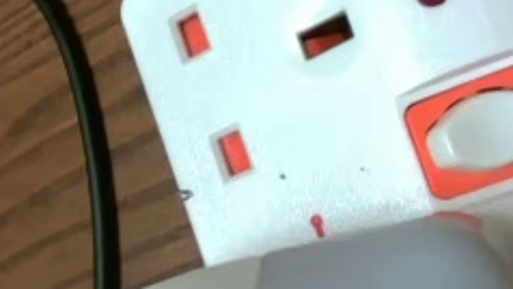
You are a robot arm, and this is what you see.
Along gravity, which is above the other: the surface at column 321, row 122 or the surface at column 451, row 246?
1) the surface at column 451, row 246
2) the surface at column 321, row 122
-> 1
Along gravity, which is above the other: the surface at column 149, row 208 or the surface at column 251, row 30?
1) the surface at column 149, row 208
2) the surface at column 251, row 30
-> 2
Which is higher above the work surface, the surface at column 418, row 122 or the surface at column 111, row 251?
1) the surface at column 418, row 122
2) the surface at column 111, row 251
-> 1
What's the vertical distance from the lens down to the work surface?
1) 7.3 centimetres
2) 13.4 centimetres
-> 2
